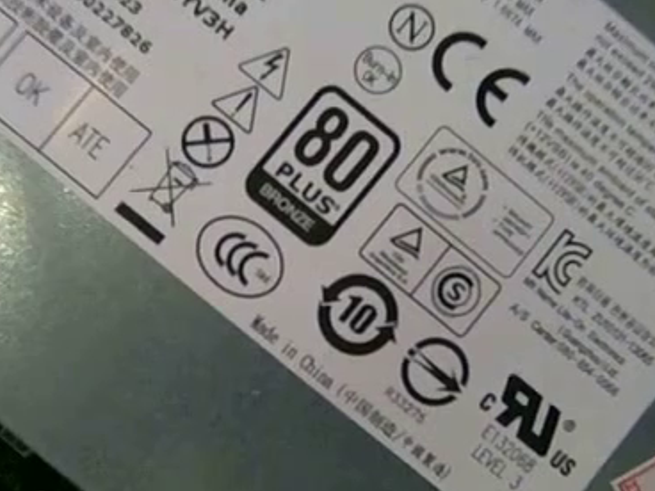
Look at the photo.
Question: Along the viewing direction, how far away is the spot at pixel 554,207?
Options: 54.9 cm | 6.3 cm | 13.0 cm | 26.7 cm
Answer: 6.3 cm

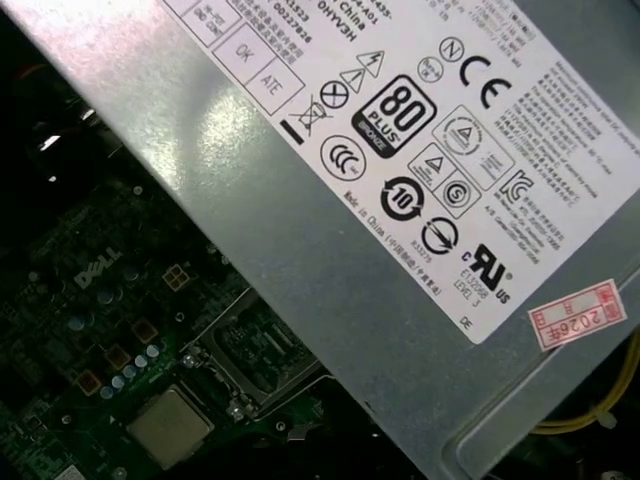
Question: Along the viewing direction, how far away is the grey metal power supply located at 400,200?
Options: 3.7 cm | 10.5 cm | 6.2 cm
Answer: 6.2 cm

